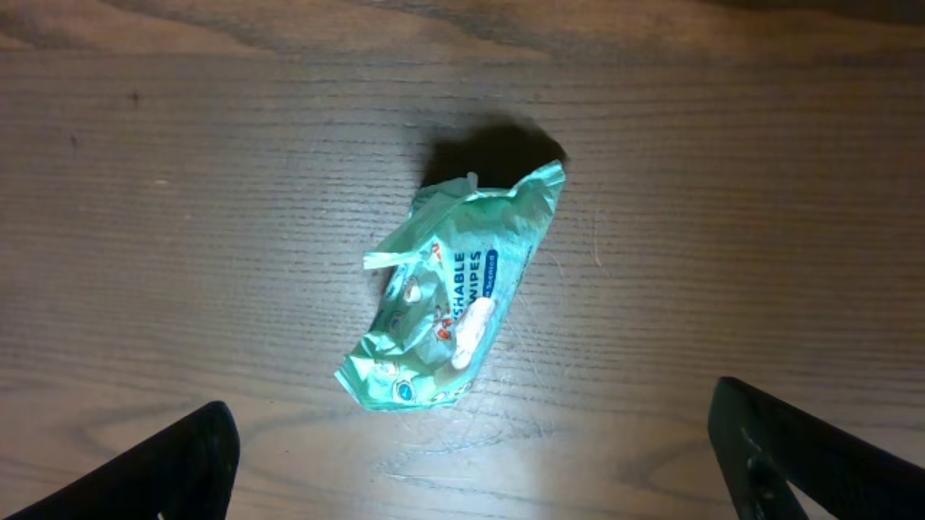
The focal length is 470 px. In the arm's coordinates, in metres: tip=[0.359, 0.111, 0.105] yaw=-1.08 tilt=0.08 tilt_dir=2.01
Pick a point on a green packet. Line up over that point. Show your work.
Green packet: pixel (464, 244)
Where the gripper would land: (476, 276)
Error right in the image ~ -0.005 m
Error up in the image ~ 0.010 m
Image right, in the arm's axes = (cos(yaw), sin(yaw)) = (cos(-1.08), sin(-1.08)) = (0.471, -0.882)
Image up, in the arm's axes = (-sin(yaw), cos(yaw)) = (0.882, 0.471)
Move = error right * image right + error up * image up = -0.005 * (0.471, -0.882) + 0.010 * (0.882, 0.471) = (0.006, 0.009) m
Target = tip + move = (0.359, 0.111) + (0.006, 0.009) = (0.365, 0.120) m
Length of the move = sqrt(0.006**2 + 0.009**2) = 0.011 m
Already lined up (within 0.02 m)? 0.011 < 0.02, so yes
